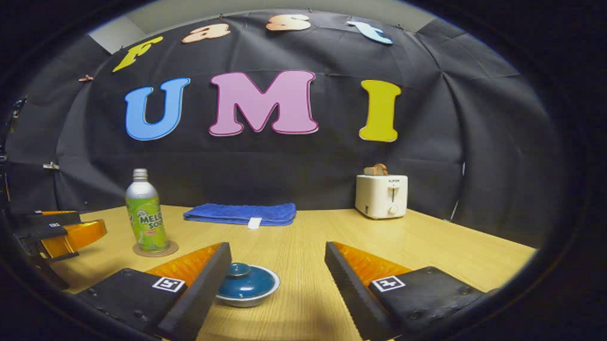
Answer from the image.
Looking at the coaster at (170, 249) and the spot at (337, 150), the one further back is the spot at (337, 150).
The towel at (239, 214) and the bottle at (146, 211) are 34.4 cm apart.
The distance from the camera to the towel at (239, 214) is 56.3 cm.
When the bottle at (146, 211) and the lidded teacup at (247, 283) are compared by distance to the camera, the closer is the lidded teacup.
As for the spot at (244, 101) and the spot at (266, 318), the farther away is the spot at (244, 101).
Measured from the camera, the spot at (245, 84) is 57.9 cm away.
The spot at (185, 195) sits 62.4 cm from the camera.
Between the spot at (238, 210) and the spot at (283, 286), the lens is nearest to the spot at (283, 286).
